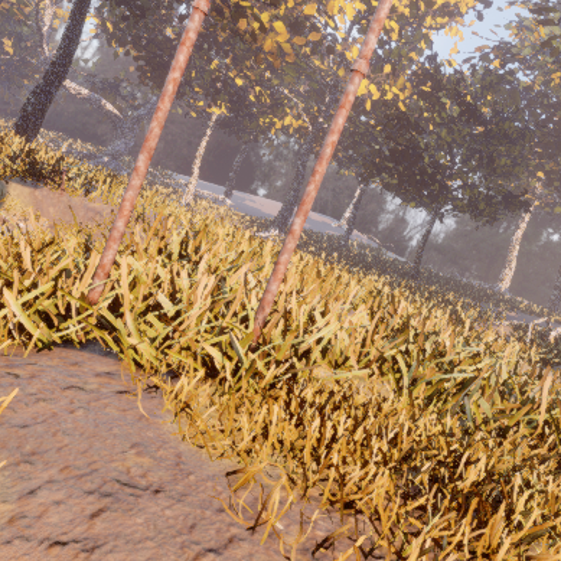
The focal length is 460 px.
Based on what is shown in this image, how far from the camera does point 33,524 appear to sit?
2854 millimetres

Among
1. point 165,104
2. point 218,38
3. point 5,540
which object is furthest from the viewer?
point 218,38

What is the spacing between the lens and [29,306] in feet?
19.1

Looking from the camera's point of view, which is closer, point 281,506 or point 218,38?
point 281,506

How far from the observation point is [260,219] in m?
57.1

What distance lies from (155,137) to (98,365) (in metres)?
2.84

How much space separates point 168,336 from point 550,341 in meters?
22.5

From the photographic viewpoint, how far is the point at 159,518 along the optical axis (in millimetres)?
3037

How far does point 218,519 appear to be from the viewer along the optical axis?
3.17 metres

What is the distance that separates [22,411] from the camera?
4187 mm

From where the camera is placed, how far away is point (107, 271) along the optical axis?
20.1ft

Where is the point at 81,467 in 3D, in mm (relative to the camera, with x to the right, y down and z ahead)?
(-1392, 1332, 3438)

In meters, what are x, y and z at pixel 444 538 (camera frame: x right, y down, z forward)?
(1.17, 1.82, 3.14)

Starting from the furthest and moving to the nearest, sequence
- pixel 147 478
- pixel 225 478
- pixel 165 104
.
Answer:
1. pixel 165 104
2. pixel 225 478
3. pixel 147 478

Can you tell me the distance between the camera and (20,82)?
75617 millimetres

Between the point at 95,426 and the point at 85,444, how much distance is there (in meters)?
0.30

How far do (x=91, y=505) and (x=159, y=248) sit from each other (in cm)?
673

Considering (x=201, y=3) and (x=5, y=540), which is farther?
(x=201, y=3)

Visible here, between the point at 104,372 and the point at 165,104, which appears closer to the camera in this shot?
the point at 104,372

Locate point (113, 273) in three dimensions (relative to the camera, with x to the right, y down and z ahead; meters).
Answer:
(-2.28, -0.10, 6.66)

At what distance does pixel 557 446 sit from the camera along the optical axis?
5.95 m

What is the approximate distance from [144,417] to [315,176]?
3.26 m

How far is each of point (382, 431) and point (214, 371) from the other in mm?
2187
